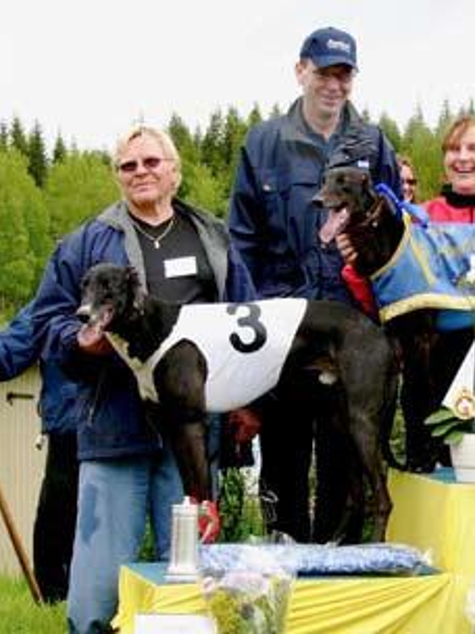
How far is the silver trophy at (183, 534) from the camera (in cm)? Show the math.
Edge pixels: (185, 496), (185, 582)
Actual size ≈ 24.1 cm
Size in the image = 582 − 496 = 86 px
Focal length ≈ 1460 px
Depth = focal length × actual size ÷ size in the image = 1460 × 24.1 ÷ 86 = 409.1 cm
